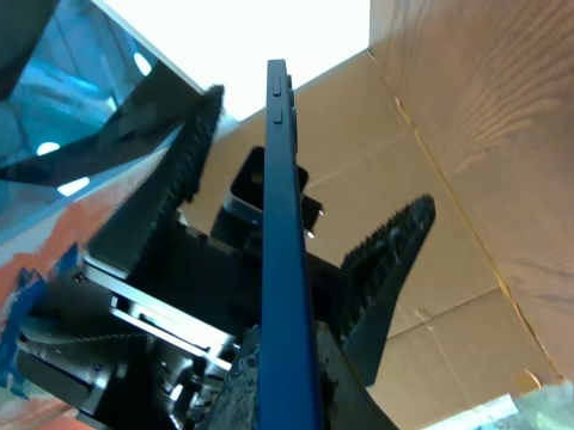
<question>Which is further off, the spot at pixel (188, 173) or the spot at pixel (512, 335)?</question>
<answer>The farther one is the spot at pixel (512, 335).</answer>
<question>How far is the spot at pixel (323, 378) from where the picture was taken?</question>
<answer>The depth is 6.7cm.</answer>
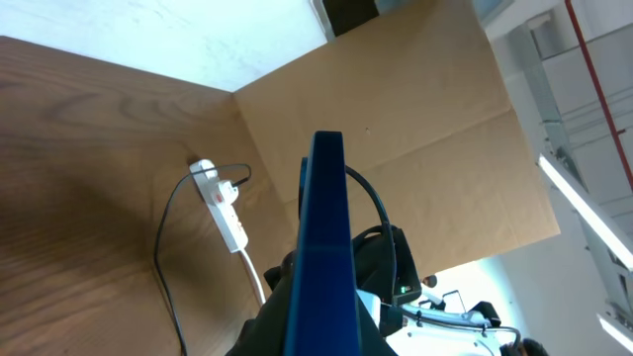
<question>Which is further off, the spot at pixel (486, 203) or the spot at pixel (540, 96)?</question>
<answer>The farther one is the spot at pixel (540, 96).</answer>
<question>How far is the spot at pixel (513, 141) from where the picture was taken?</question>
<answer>The depth is 93.4cm.</answer>
